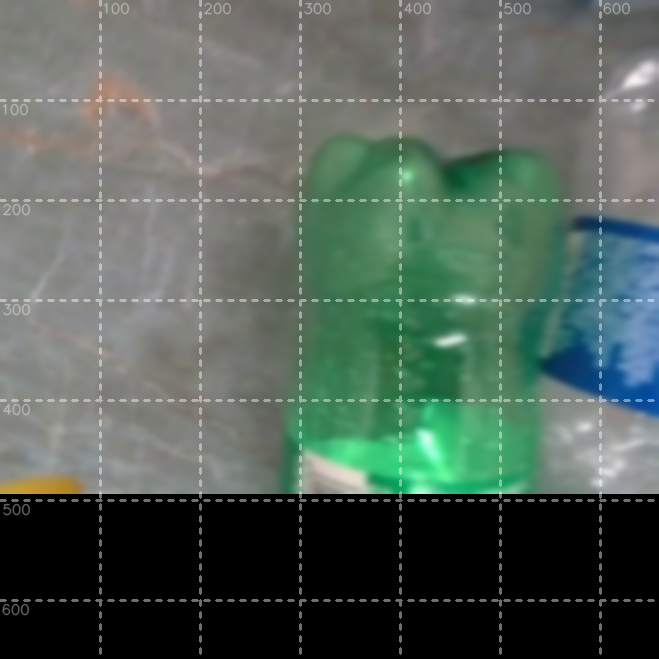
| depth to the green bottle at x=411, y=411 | 14.8 centimetres |
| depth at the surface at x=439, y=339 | 14.8 centimetres |
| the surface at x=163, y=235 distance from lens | 20.1 centimetres |
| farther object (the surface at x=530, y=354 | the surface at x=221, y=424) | The surface at x=221, y=424 |
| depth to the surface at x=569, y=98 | 21.1 centimetres |
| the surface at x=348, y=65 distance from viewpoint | 20.6 centimetres |
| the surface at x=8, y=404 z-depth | 19.8 centimetres |
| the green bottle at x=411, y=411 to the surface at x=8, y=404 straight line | 11.3 centimetres |
